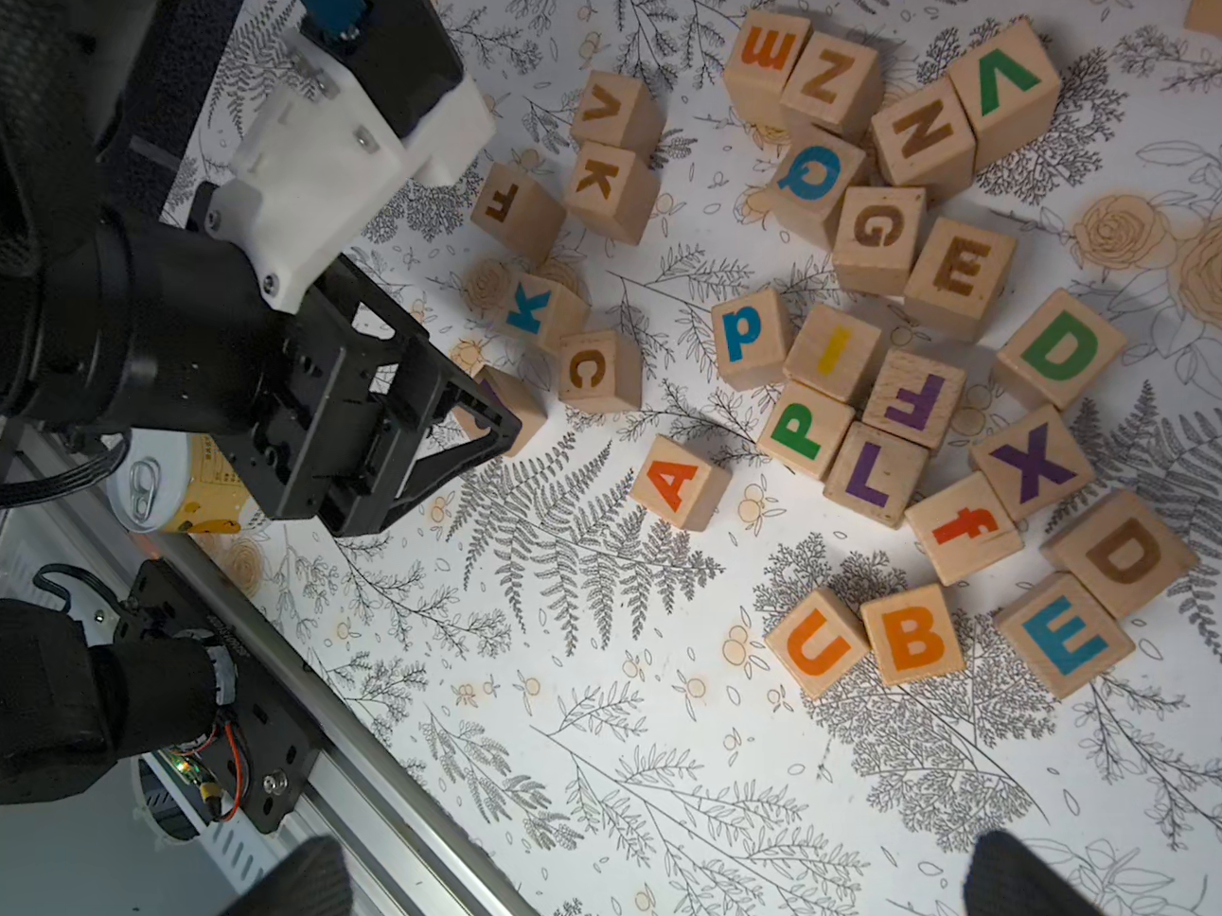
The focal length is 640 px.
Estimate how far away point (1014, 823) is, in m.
0.241
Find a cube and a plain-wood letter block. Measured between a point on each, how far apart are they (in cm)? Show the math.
Cube: at (1003, 79), depth: about 23.3 cm
Plain-wood letter block: at (1060, 630), depth: about 21.4 cm
Gap across the image: about 18.5 cm
Depth gap = 23.3 - 21.4 = 1.9 cm
Distance = sqrt(gap across the image^2 + depth gap^2) = sqrt(18.5^2 + 1.9^2) = 18.6 cm
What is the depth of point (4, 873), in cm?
50.0
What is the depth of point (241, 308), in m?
0.190
